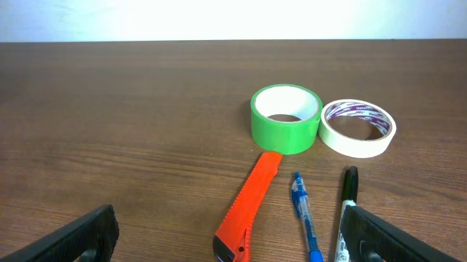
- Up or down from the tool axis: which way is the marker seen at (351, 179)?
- Down.
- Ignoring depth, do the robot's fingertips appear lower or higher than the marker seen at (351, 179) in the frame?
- Lower.
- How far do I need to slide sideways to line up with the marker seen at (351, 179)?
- Right: 13.1 centimetres.
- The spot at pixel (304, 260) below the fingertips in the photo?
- Yes.
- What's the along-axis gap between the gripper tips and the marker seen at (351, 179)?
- About 14.3 centimetres.
